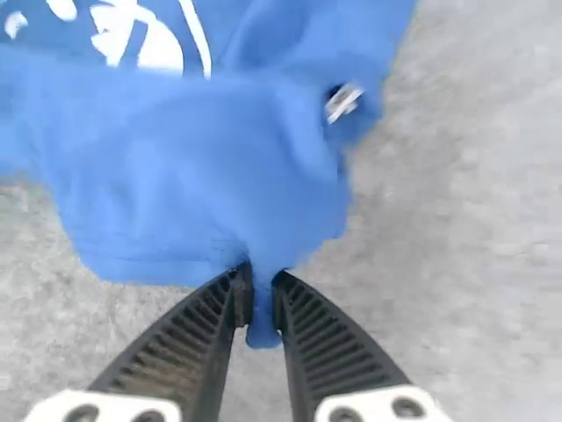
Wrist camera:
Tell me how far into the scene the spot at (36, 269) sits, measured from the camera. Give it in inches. Roughly 8.0 inches from the viewpoint.
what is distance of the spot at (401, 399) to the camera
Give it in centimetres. Approximately 7.6 centimetres.
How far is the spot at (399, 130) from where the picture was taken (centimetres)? 23.5 centimetres or so.
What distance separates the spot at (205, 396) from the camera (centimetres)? I'd estimate 8.4 centimetres.
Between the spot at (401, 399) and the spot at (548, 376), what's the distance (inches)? Best guess: 10.5 inches.
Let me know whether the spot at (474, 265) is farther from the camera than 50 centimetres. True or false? False
